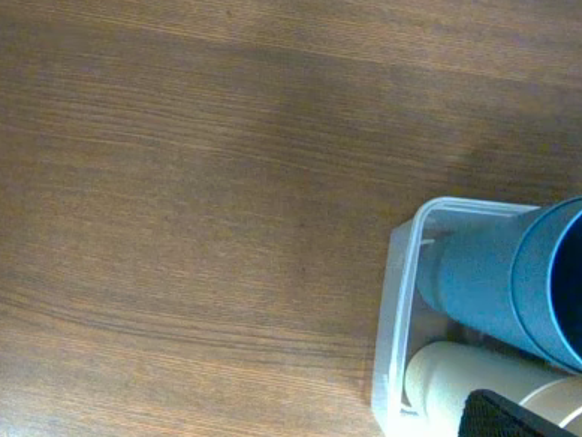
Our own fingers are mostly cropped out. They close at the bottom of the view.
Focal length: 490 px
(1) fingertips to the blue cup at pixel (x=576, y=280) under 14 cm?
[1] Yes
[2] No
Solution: 2
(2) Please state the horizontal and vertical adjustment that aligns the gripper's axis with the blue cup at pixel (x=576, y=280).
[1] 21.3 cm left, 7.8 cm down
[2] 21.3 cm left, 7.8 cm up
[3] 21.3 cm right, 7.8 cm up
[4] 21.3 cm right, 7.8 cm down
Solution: 4
